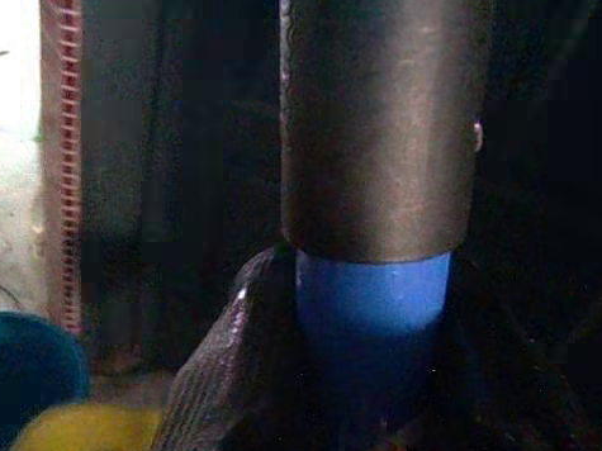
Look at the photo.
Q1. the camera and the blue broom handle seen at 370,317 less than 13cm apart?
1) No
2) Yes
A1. 2) Yes

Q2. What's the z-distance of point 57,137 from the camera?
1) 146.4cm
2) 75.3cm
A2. 2) 75.3cm

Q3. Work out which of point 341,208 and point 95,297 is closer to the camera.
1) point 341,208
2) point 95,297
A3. 1) point 341,208

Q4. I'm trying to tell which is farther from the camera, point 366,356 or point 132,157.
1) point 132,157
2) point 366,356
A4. 1) point 132,157

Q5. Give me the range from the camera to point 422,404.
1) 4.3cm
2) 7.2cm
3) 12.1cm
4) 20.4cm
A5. 2) 7.2cm

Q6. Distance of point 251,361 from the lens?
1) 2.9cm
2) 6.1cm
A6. 2) 6.1cm

